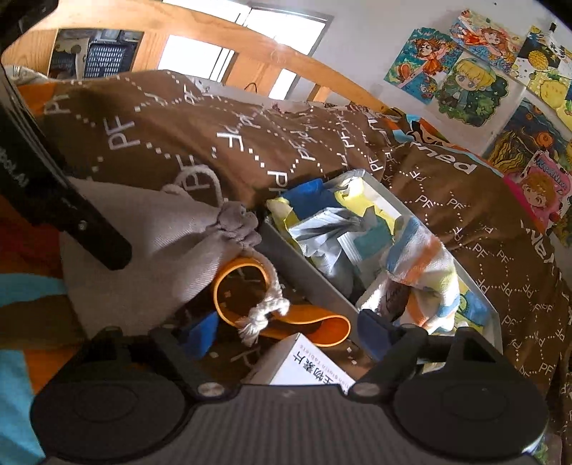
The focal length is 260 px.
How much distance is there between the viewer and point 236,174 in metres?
0.223

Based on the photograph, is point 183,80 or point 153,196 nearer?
point 153,196

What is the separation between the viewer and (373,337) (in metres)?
0.111

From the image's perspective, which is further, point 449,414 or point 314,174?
point 314,174

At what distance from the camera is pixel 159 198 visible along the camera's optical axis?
149mm

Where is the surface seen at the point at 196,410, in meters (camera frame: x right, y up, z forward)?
(-0.020, -0.035, 0.048)

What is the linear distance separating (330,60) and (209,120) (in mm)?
1245

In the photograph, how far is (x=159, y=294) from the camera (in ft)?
0.439

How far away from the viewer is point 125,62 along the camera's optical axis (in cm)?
131.0

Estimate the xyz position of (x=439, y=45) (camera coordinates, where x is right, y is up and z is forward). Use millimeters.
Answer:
(631, 854, 732)

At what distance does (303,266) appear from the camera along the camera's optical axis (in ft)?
0.675

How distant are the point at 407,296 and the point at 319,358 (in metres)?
0.105

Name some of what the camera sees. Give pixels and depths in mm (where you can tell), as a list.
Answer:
- brown patterned blanket (250, 143): 237 mm
- white carton (307, 365): 132 mm
- orange band (304, 322)
- striped towel (425, 272): 182 mm

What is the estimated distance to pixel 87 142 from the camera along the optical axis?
14.5 cm

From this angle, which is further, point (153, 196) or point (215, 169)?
point (215, 169)

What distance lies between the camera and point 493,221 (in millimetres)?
429

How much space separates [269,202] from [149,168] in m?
0.101

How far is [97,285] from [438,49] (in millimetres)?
1289
